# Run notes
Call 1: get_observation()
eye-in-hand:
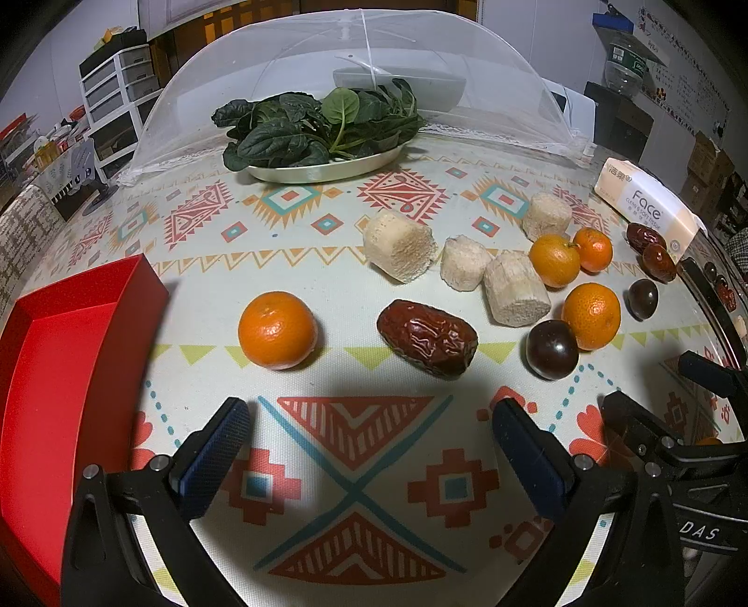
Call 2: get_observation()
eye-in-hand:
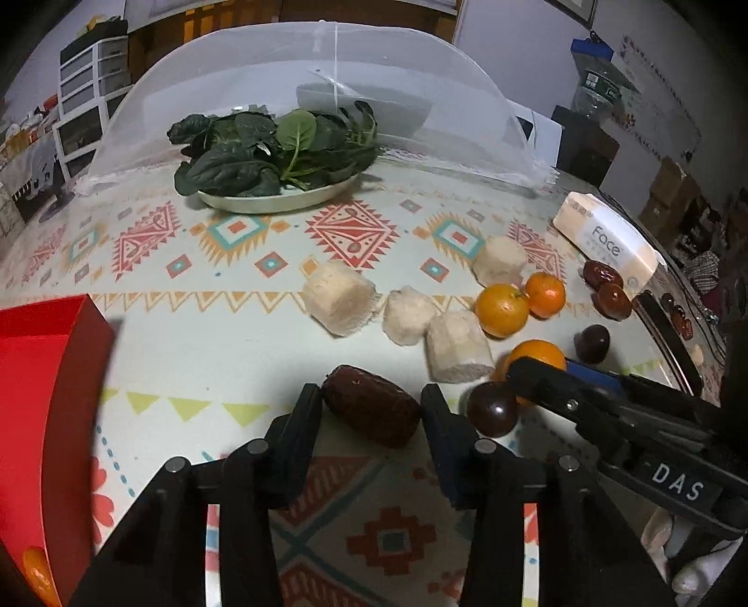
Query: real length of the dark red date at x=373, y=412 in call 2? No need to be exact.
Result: 43 millimeters
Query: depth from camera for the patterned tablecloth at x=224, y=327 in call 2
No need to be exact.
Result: 146 millimeters
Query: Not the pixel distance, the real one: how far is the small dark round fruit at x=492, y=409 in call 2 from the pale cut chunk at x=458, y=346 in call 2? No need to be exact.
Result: 34 millimeters
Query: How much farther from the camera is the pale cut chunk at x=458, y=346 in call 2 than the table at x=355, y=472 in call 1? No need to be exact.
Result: 29 millimeters
